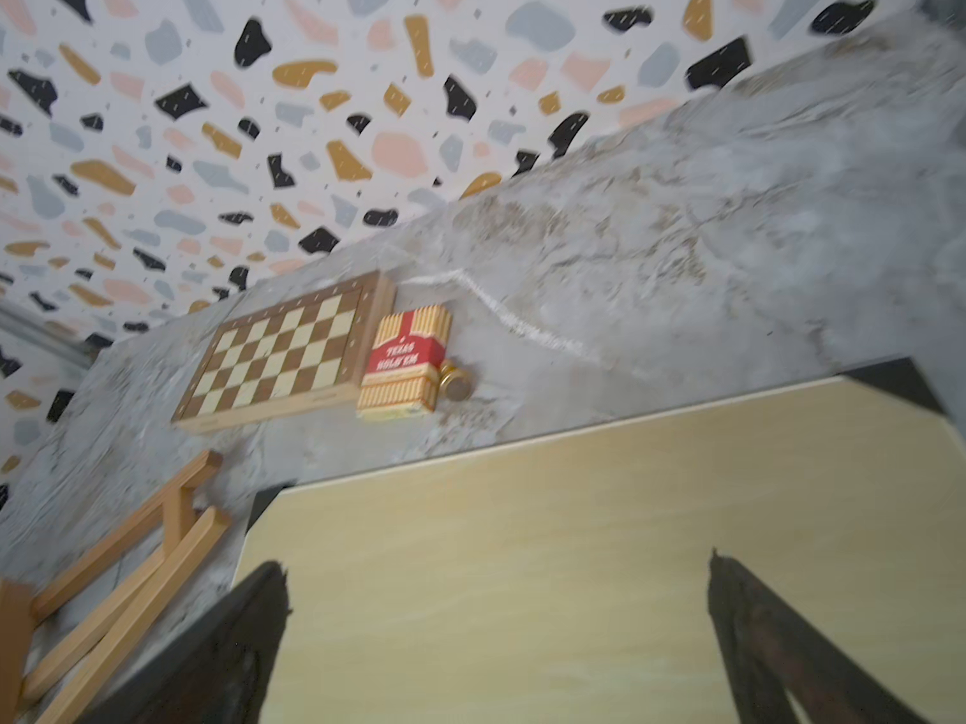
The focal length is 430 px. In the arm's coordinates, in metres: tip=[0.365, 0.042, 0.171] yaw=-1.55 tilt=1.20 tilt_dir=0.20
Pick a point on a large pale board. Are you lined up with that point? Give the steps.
Large pale board: pixel (559, 488)
Where the gripper would land if lowered straight down: (641, 658)
Error right in the image ≈ -0.032 m
Error up in the image ≈ 0.082 m
Image right, in the arm's axes = (cos(yaw), sin(yaw)) = (cos(-1.55), sin(-1.55)) = (0.021, -1.000)
Image up, in the arm's axes = (-sin(yaw), cos(yaw)) = (1.000, 0.021)
Move = error right × image right + error up × image up = -0.032 × (0.021, -1.000) + 0.082 × (1.000, 0.021) = (0.081, 0.034) m
New position = tip + move = (0.365, 0.042) + (0.081, 0.034) = (0.446, 0.076) m
Distance to move = √(0.081² + 0.034²) = 0.088 m
Lined up (within 0.02 m)? 0.088 ≥ 0.02, so no
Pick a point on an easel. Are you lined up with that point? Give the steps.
Easel: pixel (127, 594)
Where the gripper would land if lowered straight down: (641, 658)
Error right in the image ≈ -0.417 m
Error up in the image ≈ 0.054 m
Image right, in the arm's axes = (cos(yaw), sin(yaw)) = (cos(-1.55), sin(-1.55)) = (0.021, -1.000)
Image up, in the arm's axes = (-sin(yaw), cos(yaw)) = (1.000, 0.021)
Move = error right × image right + error up × image up = -0.417 × (0.021, -1.000) + 0.054 × (1.000, 0.021) = (0.045, 0.418) m
New position = tip + move = (0.365, 0.042) + (0.045, 0.418) = (0.410, 0.460) m
Distance to move = √(0.045² + 0.418²) = 0.420 m
Lined up (within 0.02 m)? 0.420 ≥ 0.02, so no
